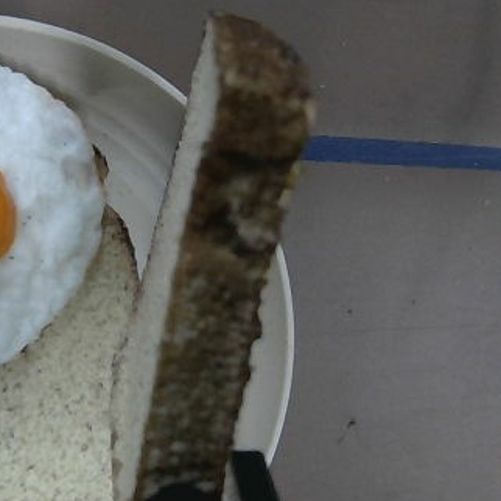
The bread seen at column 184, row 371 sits 4.4 cm from the gripper's fingertips.
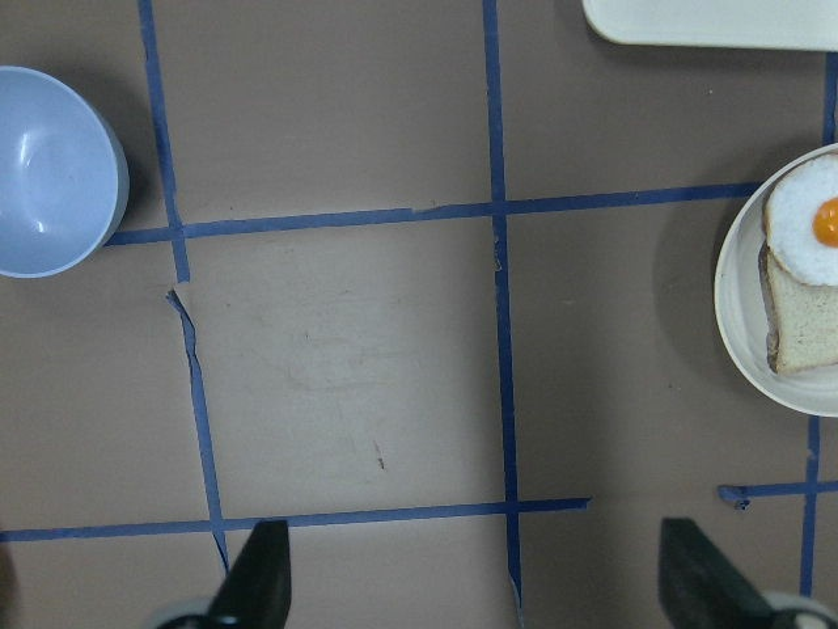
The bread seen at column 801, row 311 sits 38.9 cm from the gripper's fingertips.
